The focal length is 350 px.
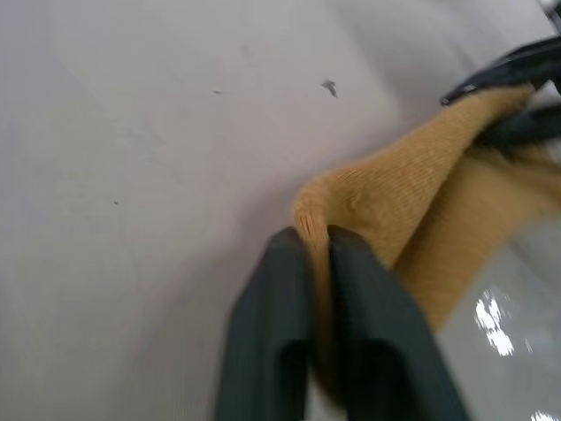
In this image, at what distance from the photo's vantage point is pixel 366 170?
10.5cm

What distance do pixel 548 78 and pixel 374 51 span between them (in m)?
0.078

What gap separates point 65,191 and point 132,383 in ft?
0.169

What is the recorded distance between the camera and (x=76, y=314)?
80mm

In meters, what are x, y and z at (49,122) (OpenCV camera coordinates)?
(-0.065, -0.025, 0.097)

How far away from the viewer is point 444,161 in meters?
0.121

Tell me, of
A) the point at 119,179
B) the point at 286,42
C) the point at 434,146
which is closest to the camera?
the point at 119,179

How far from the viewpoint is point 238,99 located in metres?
0.128

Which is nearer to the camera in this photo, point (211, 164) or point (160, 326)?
point (160, 326)

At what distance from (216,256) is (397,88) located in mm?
127

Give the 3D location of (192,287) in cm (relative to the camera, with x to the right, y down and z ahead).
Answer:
(-2.3, 2.0, 9.2)

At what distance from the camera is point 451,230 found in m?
0.119

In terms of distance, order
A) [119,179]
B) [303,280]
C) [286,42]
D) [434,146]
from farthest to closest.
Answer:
[286,42]
[434,146]
[119,179]
[303,280]

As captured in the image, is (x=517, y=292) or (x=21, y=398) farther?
(x=517, y=292)

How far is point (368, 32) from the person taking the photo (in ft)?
0.603

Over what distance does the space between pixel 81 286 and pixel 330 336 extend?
0.059 meters

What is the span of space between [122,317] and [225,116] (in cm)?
7.2

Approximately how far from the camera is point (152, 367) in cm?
8.0

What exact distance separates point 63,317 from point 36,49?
0.082m

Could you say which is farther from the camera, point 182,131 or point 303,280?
point 182,131

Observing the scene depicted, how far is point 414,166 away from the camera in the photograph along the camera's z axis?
11.2cm

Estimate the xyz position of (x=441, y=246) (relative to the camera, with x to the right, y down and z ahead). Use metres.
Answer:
(0.053, 0.012, 0.114)

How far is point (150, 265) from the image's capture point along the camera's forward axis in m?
0.091
